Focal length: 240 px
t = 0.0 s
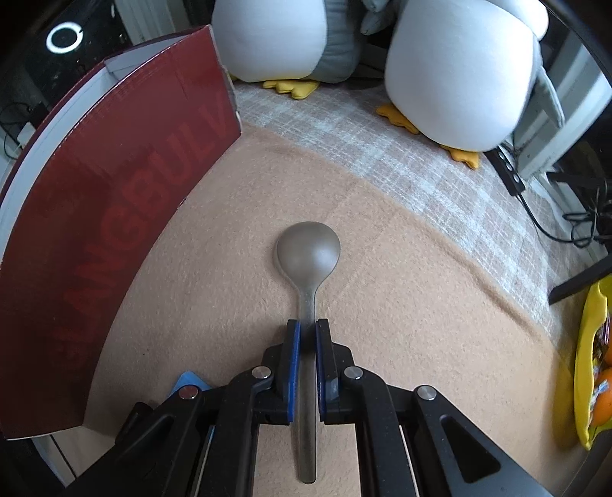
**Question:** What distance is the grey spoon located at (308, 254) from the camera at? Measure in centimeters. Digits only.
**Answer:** 13.6

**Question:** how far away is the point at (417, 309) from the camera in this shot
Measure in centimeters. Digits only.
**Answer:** 13.2

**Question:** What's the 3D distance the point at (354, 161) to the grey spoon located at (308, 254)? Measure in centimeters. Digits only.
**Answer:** 8.5

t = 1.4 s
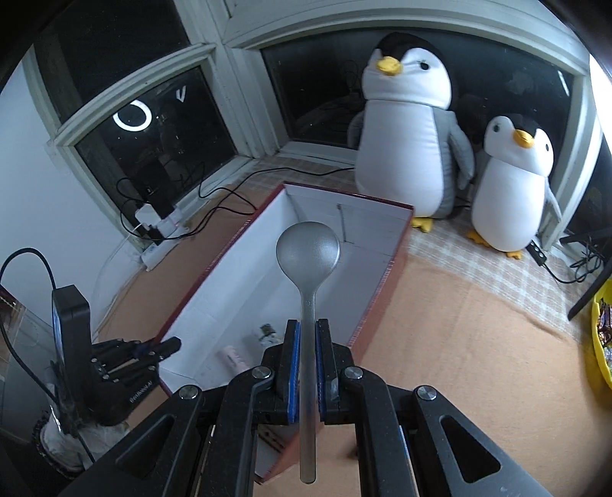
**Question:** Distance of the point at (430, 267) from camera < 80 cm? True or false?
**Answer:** True.

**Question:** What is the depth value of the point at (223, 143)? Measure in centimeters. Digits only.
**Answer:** 58.2

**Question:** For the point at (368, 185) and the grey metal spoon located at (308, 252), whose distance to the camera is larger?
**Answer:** point at (368, 185)

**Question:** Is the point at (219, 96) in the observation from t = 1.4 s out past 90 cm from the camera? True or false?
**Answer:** False.

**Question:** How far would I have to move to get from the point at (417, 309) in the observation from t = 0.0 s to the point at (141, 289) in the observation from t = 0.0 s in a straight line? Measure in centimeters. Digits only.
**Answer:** 18.6

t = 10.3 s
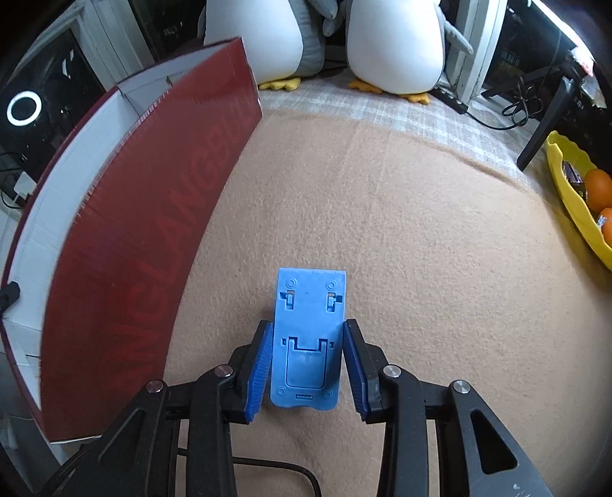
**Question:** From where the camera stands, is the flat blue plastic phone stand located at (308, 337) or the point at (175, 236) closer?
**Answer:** flat blue plastic phone stand located at (308, 337)

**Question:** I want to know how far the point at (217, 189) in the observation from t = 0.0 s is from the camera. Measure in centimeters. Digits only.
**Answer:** 15.8

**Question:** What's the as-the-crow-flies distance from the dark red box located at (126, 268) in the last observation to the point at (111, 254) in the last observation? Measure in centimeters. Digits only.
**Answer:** 1.4

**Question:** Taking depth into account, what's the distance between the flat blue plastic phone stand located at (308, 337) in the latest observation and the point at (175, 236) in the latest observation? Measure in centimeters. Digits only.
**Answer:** 11.0

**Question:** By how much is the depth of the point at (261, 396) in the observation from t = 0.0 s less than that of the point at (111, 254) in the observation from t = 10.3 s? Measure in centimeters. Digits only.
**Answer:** 2.3

